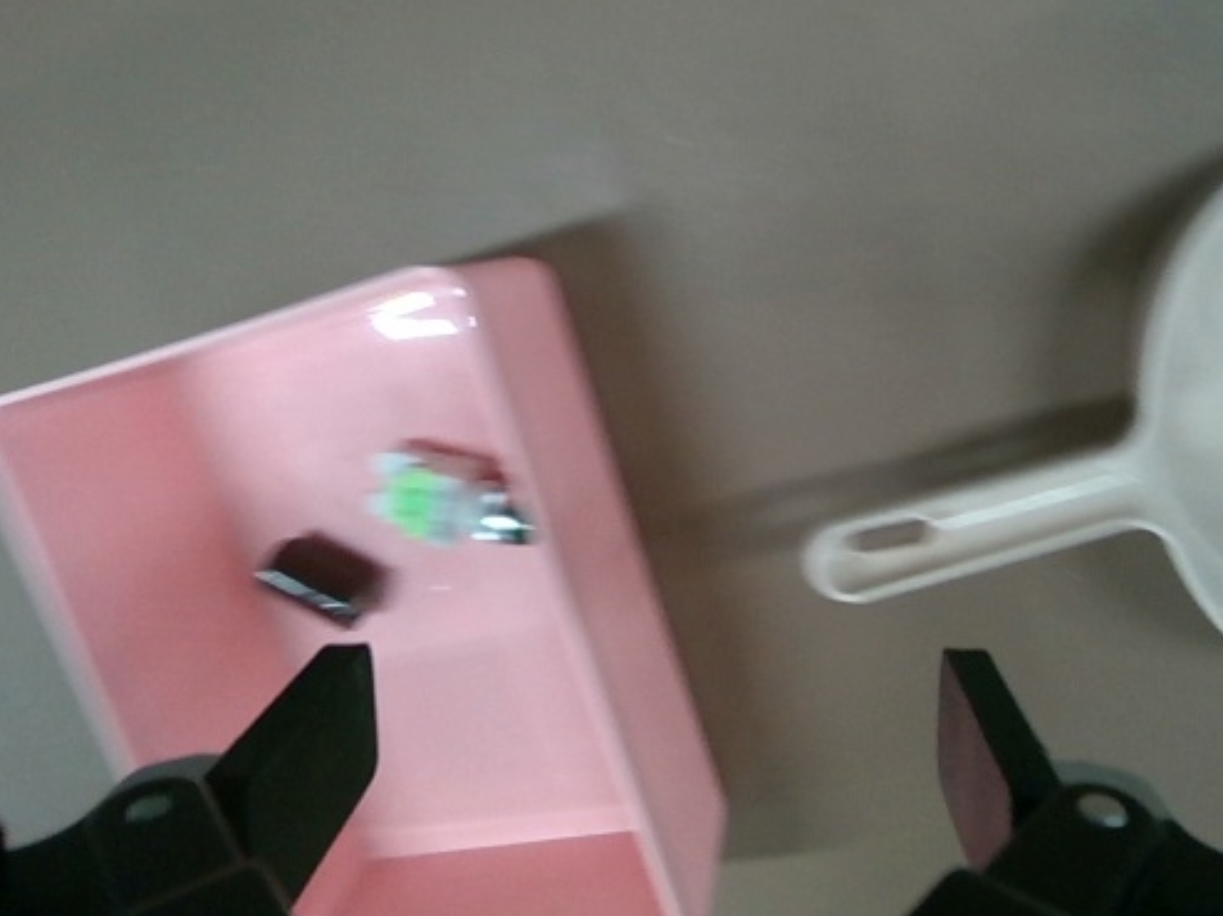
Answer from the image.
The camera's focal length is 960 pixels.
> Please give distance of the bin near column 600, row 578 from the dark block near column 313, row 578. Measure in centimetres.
Around 18.2 cm.
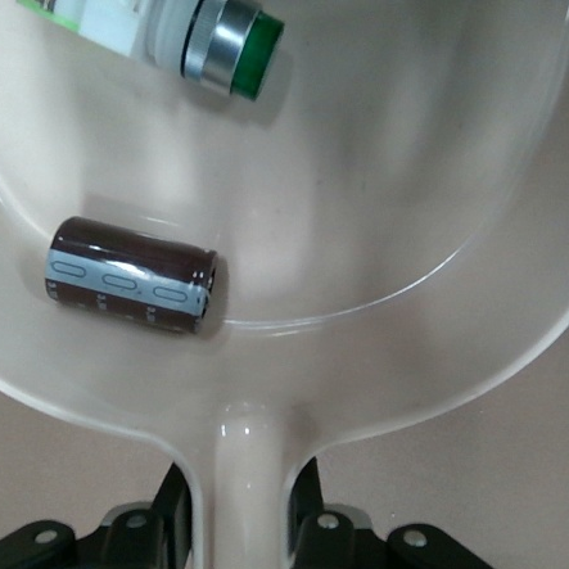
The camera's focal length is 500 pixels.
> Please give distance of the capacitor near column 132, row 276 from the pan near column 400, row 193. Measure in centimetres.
Around 10.4 cm.
